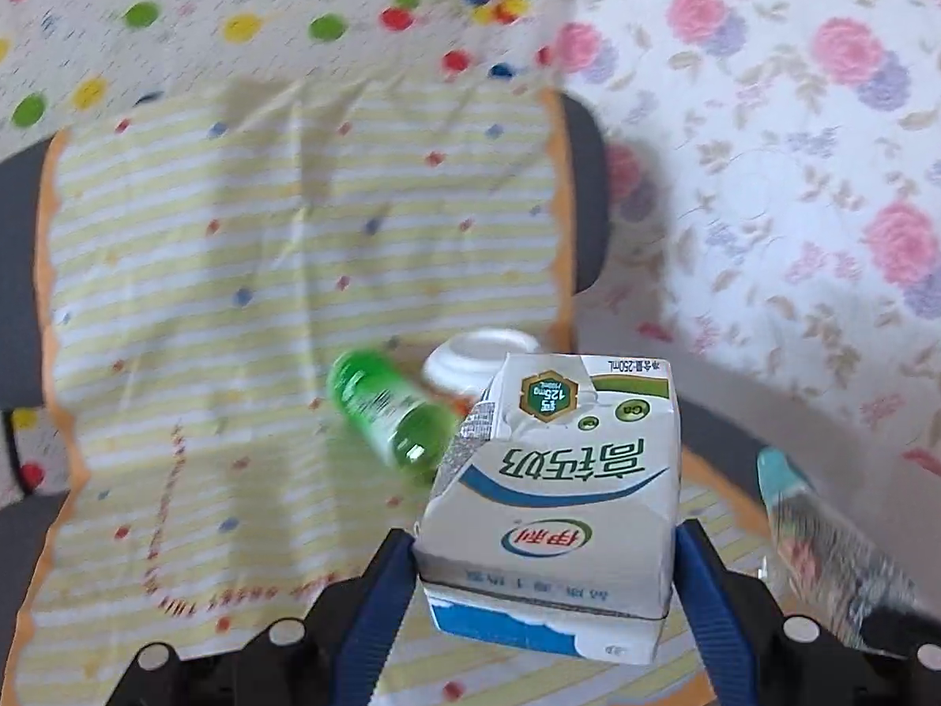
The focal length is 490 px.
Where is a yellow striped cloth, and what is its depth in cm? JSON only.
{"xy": [225, 238], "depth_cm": 34.0}
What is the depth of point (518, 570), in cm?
10.5
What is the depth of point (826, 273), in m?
0.569
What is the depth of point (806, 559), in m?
0.198
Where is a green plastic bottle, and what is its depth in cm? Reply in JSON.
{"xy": [405, 427], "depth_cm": 34.7}
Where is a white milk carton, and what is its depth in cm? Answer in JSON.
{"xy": [545, 534], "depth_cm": 11.4}
